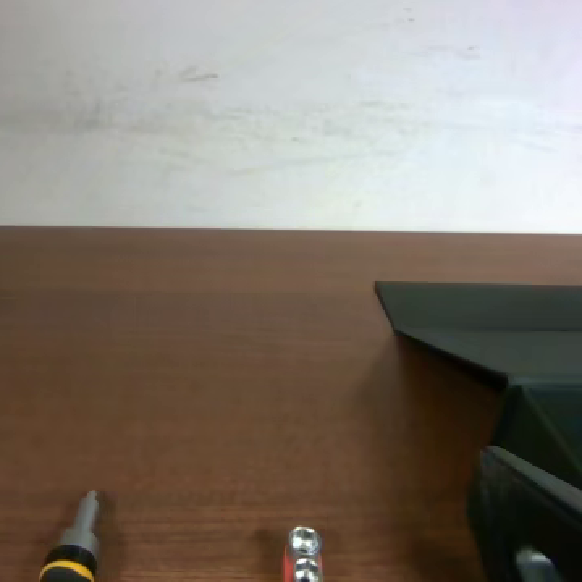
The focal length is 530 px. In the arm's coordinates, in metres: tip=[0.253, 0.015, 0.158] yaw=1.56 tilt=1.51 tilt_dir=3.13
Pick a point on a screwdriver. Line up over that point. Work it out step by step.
Screwdriver: pixel (65, 555)
Where the gripper would land: below the image
Error right in the image ≈ -0.070 m
Error up in the image ≈ 0.082 m
Image right, in the arm's axes = (cos(yaw), sin(yaw)) = (cos(1.56), sin(1.56)) = (0.011, 1.000)
Image up, in the arm's axes = (-sin(yaw), cos(yaw)) = (-1.000, 0.011)
Move = error right · image right + error up · image up = -0.070 · (0.011, 1.000) + 0.082 · (-1.000, 0.011) = (-0.083, -0.069) m
Target = tip + move = (0.253, 0.015) + (-0.083, -0.069) = (0.170, -0.054) m
Length of the move = √((-0.083)² + (-0.069)²) = 0.108 m
Already lined up (within 0.02 m)? 0.108 ≥ 0.02, so no
